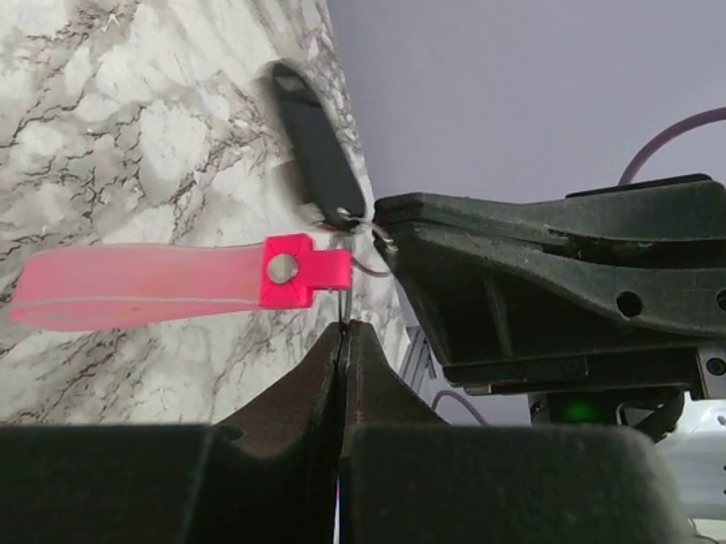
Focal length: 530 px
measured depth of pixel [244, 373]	33.4 centimeters
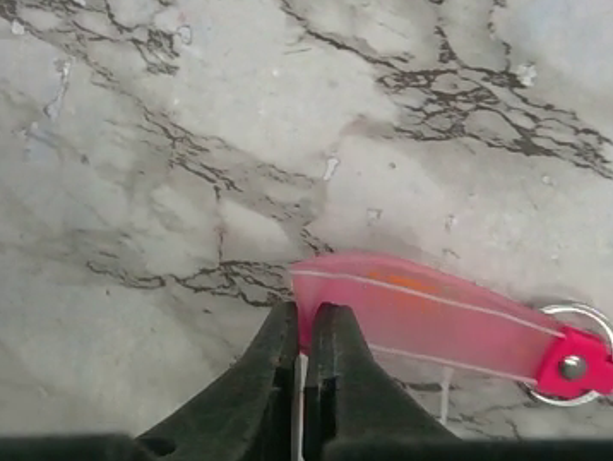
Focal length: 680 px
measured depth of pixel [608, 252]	18.2 centimeters
